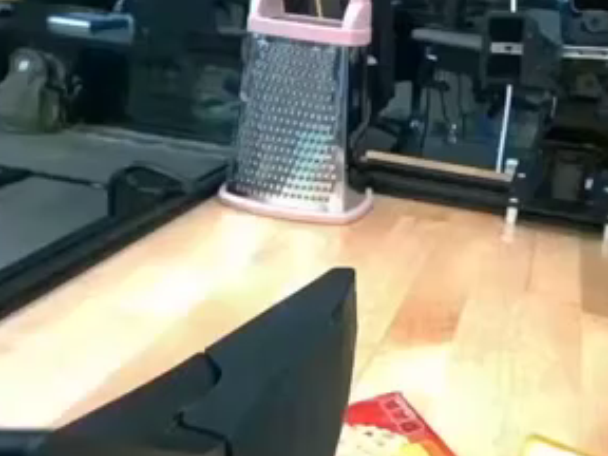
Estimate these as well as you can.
Hey, which is nearer the camera, the point at (250, 191) or the point at (524, 77)? Tell me briefly.
The point at (524, 77), it seems.

Work out how far the point at (136, 45) is from the camera's viewpoint. Tell me briefly.
Roughly 247.8 centimetres.

Depth reading at the point at (368, 134)? Tell me briefly.
Close to 73.3 centimetres.

Which object lies further away from the lens, the point at (410, 300) or the point at (245, 203)? Answer in a sentence.
The point at (245, 203), it's more distant.

In this image, is the point at (34, 17) over 500 centimetres away from the camera? Return a boolean.
false

From the point at (34, 17), how far is the point at (250, 191)? Tell me briefly.
Close to 204.3 centimetres.

